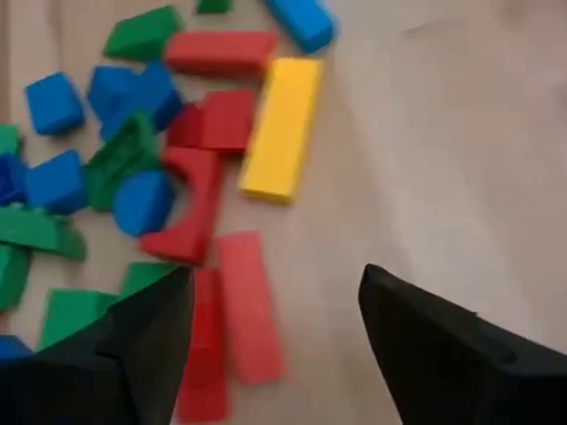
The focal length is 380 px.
[request] sideways move needed to align with the red bar near x=251, y=308?
[reply] left 0.8 centimeters
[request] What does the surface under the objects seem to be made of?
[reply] Light-coloured wood
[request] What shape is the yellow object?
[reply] A long rectangular block
[request] How far does the red bar near x=251, y=308 lie from the point of view of this shot?
[reply] approximately 19.8 centimeters
[request] What is the vertical displacement of the red bar near x=251, y=308 from the gripper axis in the tool frame?
[reply] down 6.0 centimeters
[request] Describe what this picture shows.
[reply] Colourful toy blocks in red, green, blue and yellow are scattered on a pale surface, mostly on the left, with two dark gripper fingers reaching in from the bottom.
